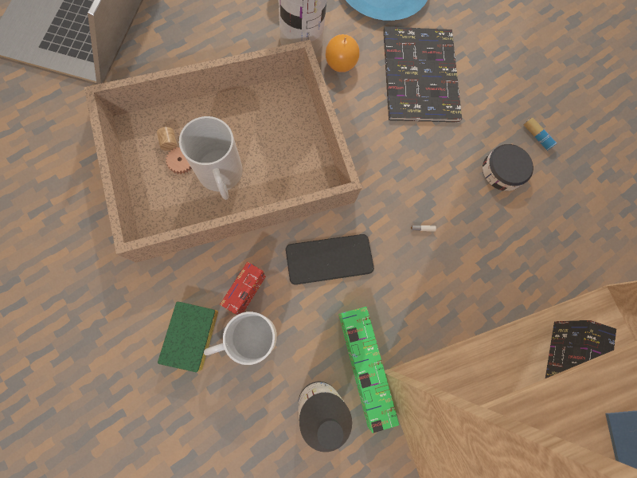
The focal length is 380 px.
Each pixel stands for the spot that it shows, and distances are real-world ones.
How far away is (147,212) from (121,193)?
0.176ft

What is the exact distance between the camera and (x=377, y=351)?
1.969 feet

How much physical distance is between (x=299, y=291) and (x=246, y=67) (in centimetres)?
41.9

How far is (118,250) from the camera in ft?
1.888

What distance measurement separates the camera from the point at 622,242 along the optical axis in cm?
71.7

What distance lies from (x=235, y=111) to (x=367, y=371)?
20.87 inches

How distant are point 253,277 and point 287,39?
47.3cm

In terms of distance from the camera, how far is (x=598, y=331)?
1.884 feet

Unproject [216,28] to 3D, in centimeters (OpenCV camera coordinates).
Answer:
(-20.9, -43.1, 76.9)

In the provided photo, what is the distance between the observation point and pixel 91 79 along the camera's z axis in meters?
0.710

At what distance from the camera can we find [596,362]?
0.328 metres

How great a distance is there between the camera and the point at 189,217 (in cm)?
66.9

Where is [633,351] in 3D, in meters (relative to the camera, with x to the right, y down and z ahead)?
(0.279, 0.100, 0.333)

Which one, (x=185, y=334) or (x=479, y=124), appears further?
(x=479, y=124)

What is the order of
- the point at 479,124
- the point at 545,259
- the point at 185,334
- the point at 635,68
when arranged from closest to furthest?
the point at 185,334 → the point at 545,259 → the point at 479,124 → the point at 635,68

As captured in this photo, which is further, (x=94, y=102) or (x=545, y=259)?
(x=545, y=259)

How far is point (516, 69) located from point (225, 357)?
0.814 m

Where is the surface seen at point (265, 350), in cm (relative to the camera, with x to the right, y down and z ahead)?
(-8.8, 18.5, 62.3)

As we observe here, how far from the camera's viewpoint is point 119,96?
66.2 centimetres

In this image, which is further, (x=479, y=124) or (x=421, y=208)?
(x=479, y=124)

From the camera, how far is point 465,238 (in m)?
0.698

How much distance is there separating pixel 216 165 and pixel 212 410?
1.276 feet

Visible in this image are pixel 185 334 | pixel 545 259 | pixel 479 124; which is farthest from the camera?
pixel 479 124
